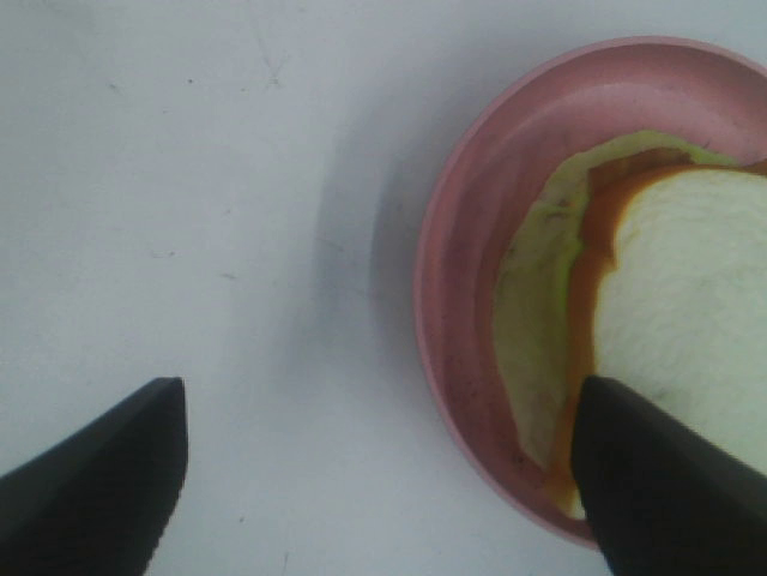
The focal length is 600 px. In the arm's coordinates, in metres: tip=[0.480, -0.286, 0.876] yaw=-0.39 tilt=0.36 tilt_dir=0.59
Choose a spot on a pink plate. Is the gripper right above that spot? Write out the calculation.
Pink plate: pixel (693, 90)
Spot straight below the gripper: (314, 319)
Error right in the image ≈ 0.162 m
Error up in the image ≈ 0.098 m
Image right, in the arm's axes = (cos(yaw), sin(yaw)) = (cos(-0.39), sin(-0.39)) = (0.925, -0.380)
Image up, in the arm's axes = (-sin(yaw), cos(yaw)) = (0.380, 0.925)
Move = error right · image right + error up · image up = 0.162 · (0.925, -0.380) + 0.098 · (0.380, 0.925) = (0.187, 0.029) m
New position = tip + move = (0.480, -0.286) + (0.187, 0.029) = (0.667, -0.257) m
Distance to move = √(0.187² + 0.029²) = 0.189 m
Lined up (within 0.02 m)? 0.189 ≥ 0.02, so no
